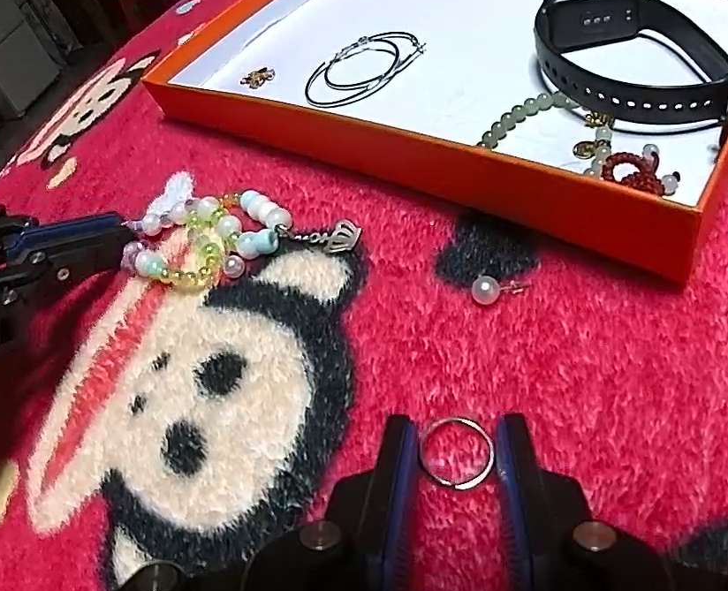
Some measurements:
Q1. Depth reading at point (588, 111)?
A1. Maybe 18 centimetres.

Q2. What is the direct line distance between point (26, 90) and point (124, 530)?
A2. About 461 centimetres apart.

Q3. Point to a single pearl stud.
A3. (484, 288)

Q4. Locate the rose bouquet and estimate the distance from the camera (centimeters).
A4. I'd need a view that shows the rose bouquet, and this one doesn't.

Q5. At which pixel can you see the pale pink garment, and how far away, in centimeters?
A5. I can't find the pale pink garment in this picture.

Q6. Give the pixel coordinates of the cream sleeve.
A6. I can't see the cream sleeve here.

